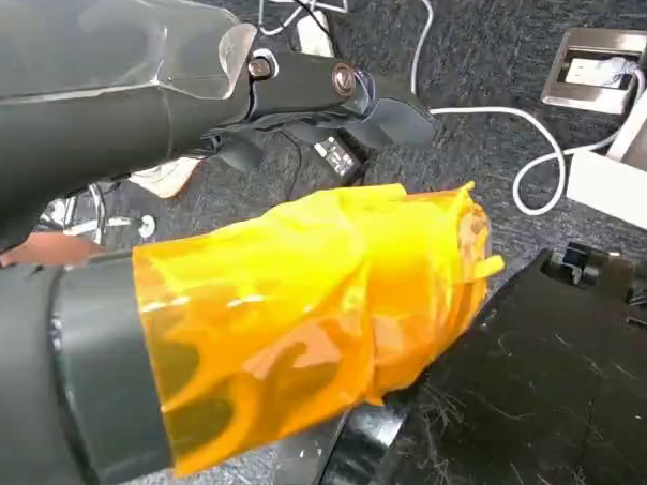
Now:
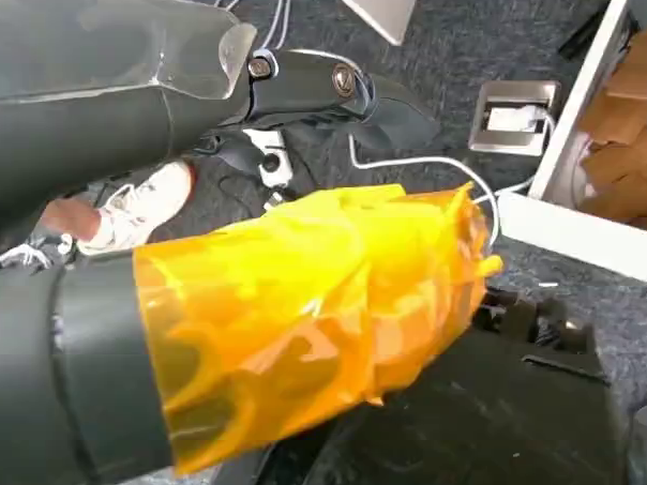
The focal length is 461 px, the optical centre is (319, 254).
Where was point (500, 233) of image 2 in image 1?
[564, 196]
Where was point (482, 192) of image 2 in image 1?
[551, 149]
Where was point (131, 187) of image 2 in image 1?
hidden
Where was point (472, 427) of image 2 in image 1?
[584, 383]
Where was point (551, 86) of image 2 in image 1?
[645, 36]
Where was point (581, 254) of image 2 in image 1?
out of view
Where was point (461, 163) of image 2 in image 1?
[531, 116]
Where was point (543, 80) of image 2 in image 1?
[637, 30]
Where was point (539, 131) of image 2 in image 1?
[623, 87]
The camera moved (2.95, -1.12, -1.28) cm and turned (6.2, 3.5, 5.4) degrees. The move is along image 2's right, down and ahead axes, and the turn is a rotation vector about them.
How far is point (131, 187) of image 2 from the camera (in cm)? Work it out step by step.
In image 1: hidden, so can't triangulate
Depth by eye: about 93.9 cm
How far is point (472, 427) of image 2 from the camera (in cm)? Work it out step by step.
In image 1: (584, 383)
Lens distortion: small
Without the rotation = (584, 383) rotated by (-6.2, -3.5, -5.4) degrees = (569, 409)
Disparity in x = 569 - 472 = 97 px
Pixels from centre = 569 - 319 = 250 px
Depth = (focal length * move right - pixels from centre * move ahead) / disparity = (461 * 2.95 - 250 * (-1.28)) / 97 = (1359.95 - (-320)) / 97 = 1679.95 / 97 = 17.3 cm
